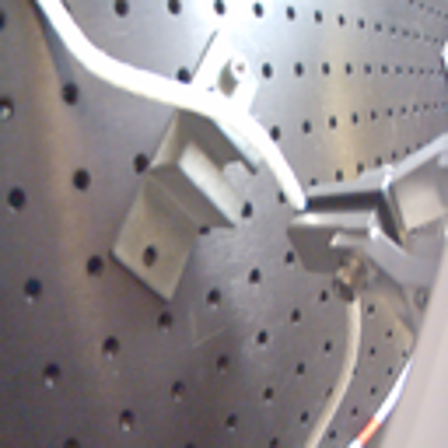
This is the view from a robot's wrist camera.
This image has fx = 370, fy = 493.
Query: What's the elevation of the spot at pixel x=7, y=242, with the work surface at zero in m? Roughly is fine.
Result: 0.00 m.
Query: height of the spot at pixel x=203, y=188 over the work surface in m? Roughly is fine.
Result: 0.03 m.
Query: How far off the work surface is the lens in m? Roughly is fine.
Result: 0.13 m.
